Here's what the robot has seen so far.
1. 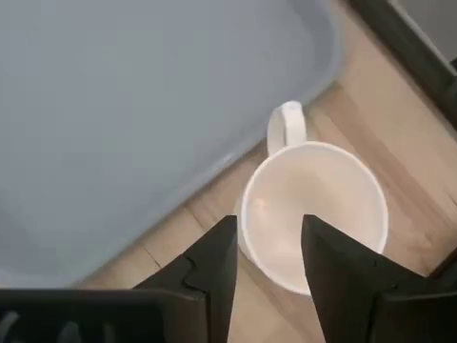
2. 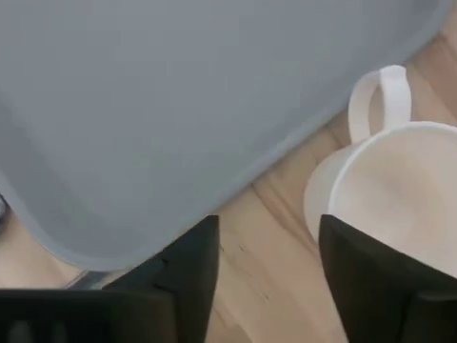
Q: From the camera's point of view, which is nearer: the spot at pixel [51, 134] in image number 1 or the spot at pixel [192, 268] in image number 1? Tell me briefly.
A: The spot at pixel [192, 268] in image number 1.
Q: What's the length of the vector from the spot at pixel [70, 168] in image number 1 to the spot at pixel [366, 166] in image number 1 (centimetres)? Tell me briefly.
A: ~25.8 cm
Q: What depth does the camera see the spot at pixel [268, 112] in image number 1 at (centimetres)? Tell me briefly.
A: 27.5 cm from the camera.
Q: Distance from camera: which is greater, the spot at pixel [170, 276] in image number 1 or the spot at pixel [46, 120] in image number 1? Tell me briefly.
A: My answer is the spot at pixel [46, 120] in image number 1.
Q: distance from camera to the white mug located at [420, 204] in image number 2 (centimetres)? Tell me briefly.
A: I'd say 22.1 cm.
